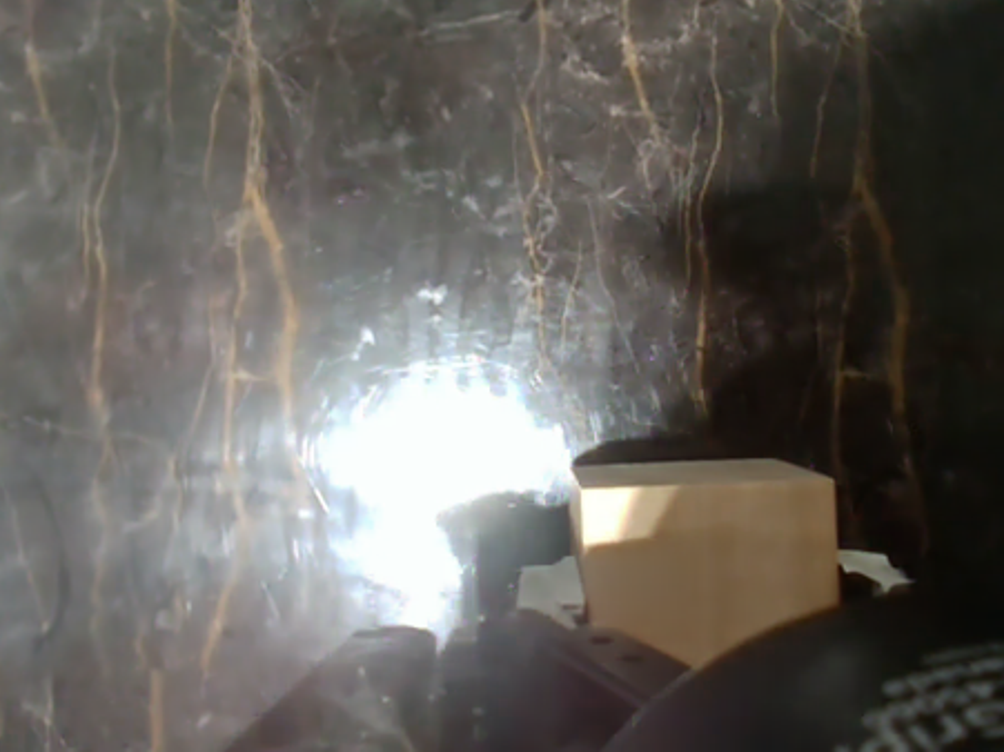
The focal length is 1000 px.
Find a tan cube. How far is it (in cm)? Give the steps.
Pixel: (709, 543)
Edge pixels: (581, 568), (835, 558)
Apparent size = √((835 − 581)² + (568 − 558)²) = 254 px
Real size ≈ 4.5 cm
Depth = focal length × real size ÷ apparent size = 1000 × 4.5 ÷ 254 = 17.7 cm
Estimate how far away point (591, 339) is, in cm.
24.4
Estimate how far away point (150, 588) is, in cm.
24.7
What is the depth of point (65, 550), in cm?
24.8
